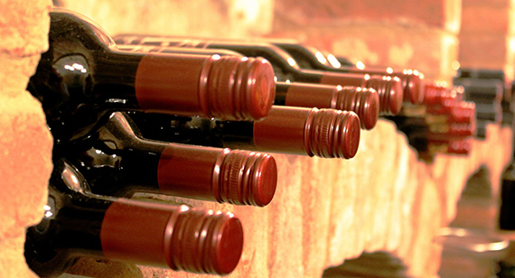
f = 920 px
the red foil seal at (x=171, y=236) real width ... 2.8 centimeters
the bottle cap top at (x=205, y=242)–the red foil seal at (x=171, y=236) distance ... 1.6 centimeters
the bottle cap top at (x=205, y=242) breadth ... 3.0 centimeters
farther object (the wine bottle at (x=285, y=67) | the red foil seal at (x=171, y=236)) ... the wine bottle
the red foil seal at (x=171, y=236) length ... 6.5 centimeters
